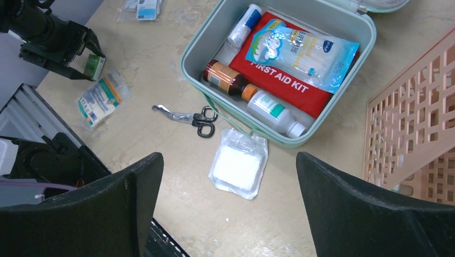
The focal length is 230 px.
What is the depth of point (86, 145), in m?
0.521
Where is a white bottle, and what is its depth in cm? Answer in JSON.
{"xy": [266, 109], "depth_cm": 38.0}
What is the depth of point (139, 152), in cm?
48.4
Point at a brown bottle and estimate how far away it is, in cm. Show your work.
Position in the image: (223, 77)
Edge pixels: (205, 68), (253, 94)
Size in the image = sqrt((253 - 205)**2 + (94 - 68)**2) = 55 px
Real size ~ 9.9 cm
Depth = focal length * real size / size in the image = 230 * 9.9 / 55 = 41.4 cm
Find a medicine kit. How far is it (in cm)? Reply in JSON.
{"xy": [323, 19], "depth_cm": 38.9}
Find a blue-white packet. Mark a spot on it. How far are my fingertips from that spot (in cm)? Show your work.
Where the fingertips would meet: pixel (229, 156), depth ~ 15.0 cm
Blue-white packet: pixel (313, 56), depth ~ 39.1 cm
Forward = object depth - fingertip depth = 39.1 - 15.0 = 24.1 cm
Right of the fingertips ~ 13.9 cm
Down from the fingertips ~ -14.3 cm
Distance = sqrt(forward**2 + right**2 + down**2) = sqrt(24.1**2 + 13.9**2 + (-14.3)**2) = 31.3 cm
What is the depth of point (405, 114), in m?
0.253
